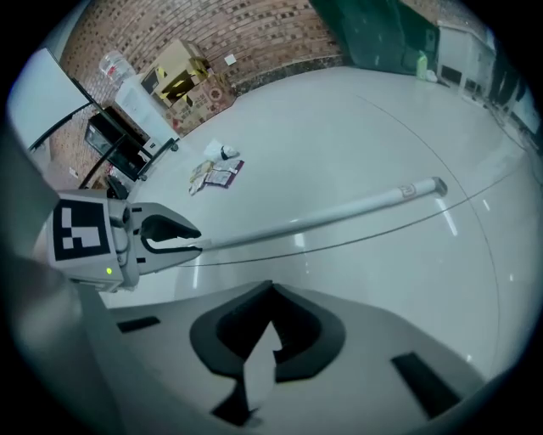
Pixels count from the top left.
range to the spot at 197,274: 23 cm
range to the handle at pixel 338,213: 18 cm
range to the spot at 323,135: 28 cm
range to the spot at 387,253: 13 cm
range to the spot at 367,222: 16 cm
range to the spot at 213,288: 20 cm
